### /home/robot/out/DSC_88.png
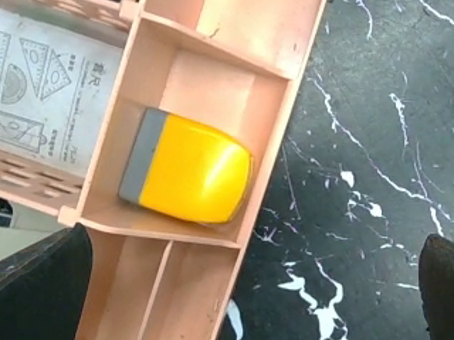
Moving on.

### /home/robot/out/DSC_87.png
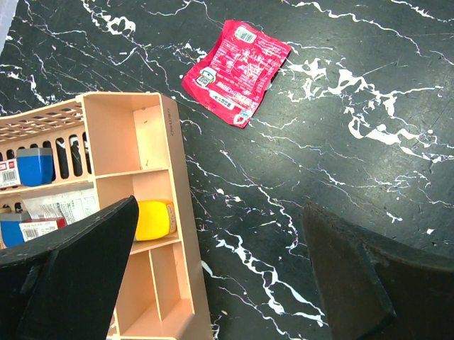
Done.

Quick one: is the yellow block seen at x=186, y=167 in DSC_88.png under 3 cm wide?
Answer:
no
